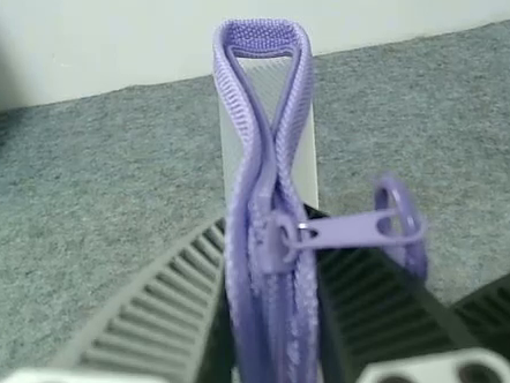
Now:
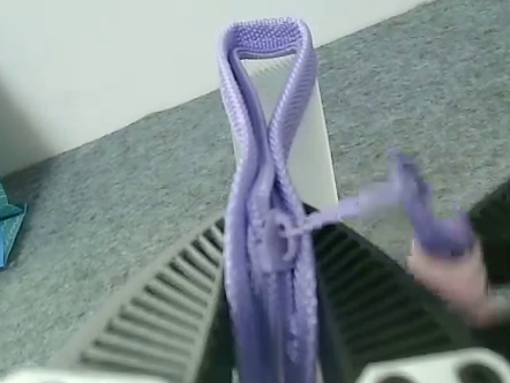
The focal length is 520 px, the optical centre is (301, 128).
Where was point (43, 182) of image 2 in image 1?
[11, 131]
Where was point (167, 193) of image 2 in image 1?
[139, 168]
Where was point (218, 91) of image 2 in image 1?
[208, 80]
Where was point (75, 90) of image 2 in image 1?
[64, 46]
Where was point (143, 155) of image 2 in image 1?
[120, 125]
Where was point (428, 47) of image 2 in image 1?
[419, 80]
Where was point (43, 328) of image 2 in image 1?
out of view
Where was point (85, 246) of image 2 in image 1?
[45, 204]
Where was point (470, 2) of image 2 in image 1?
[465, 46]
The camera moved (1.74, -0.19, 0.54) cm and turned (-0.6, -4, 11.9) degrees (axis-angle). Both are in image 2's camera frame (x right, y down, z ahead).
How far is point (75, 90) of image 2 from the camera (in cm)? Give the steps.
In image 1: (64, 46)
Lens distortion: small
Without the rotation = (64, 46) rotated by (0.6, 4, -11.9) degrees = (94, 89)
Disparity in x = 94 - 75 = 19 px
Pixels from centre = 94 - 301 = -207 px
Depth = (focal length * move right - pixels from centre * move ahead) / disparity = (520 * 1.74 - (-207) * 0.54) / 19 = (904.8 - (-111.78)) / 19 = 1016.58 / 19 = 53.5 cm
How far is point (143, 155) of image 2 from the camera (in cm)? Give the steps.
In image 1: (120, 125)
Lens distortion: small
Without the rotation = (120, 125) rotated by (0.6, 4, -11.9) degrees = (162, 153)
Disparity in x = 162 - 143 = 19 px
Pixels from centre = 162 - 301 = -139 px
Depth = (focal length * move right - pixels from centre * move ahead) / disparity = (520 * 1.74 - (-139) * 0.54) / 19 = (904.8 - (-75.06)) / 19 = 979.86 / 19 = 51.6 cm
